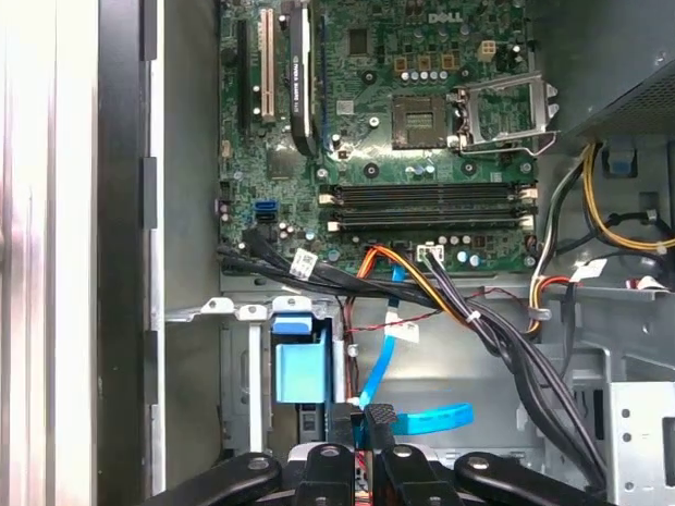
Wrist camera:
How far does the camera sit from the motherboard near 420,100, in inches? 13.3in.
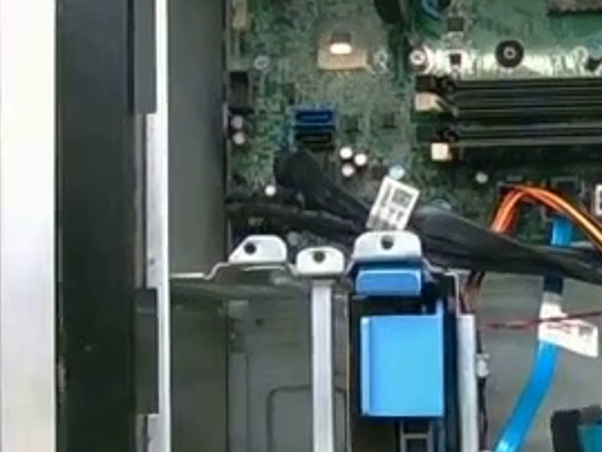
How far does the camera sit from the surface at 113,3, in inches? 9.2in.
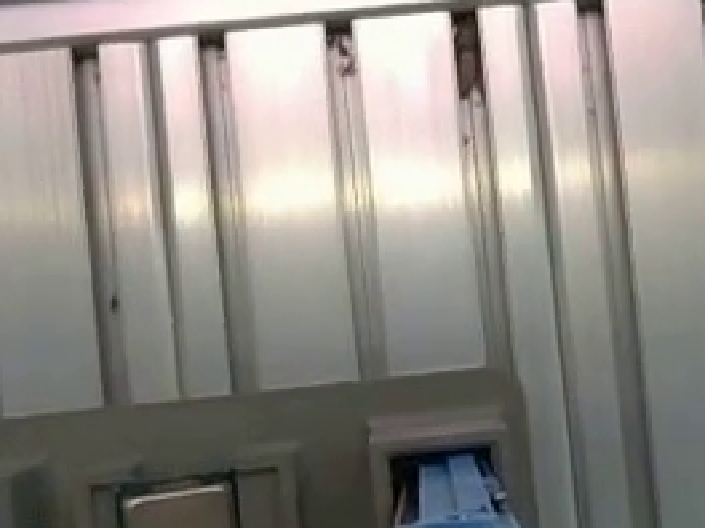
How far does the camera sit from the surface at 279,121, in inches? 13.3in.
